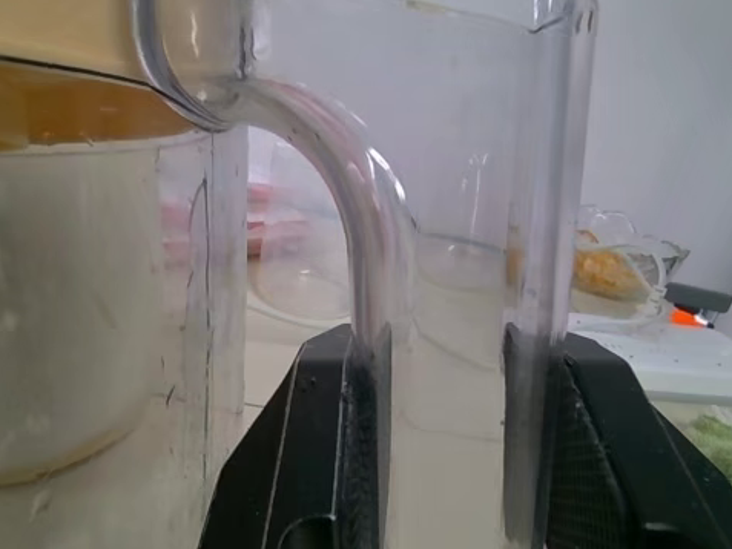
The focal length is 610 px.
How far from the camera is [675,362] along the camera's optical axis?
0.47m

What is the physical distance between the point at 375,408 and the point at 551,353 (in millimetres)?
20

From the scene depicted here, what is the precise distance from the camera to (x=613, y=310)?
53.5 cm

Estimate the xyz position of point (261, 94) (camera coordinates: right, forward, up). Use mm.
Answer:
(-12, 69, 20)

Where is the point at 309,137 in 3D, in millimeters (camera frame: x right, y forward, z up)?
(-6, 69, 15)

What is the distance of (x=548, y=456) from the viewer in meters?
0.07

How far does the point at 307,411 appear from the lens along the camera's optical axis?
2.70 inches

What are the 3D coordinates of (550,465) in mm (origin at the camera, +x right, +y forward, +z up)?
(23, 74, -23)

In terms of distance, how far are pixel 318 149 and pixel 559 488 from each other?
50 mm

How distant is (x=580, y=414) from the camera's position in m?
0.07

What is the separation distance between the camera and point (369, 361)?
0.07 m

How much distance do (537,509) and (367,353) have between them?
0.03 meters

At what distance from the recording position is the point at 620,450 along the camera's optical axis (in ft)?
0.21

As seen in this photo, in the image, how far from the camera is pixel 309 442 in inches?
2.62

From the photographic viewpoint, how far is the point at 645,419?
6.6cm
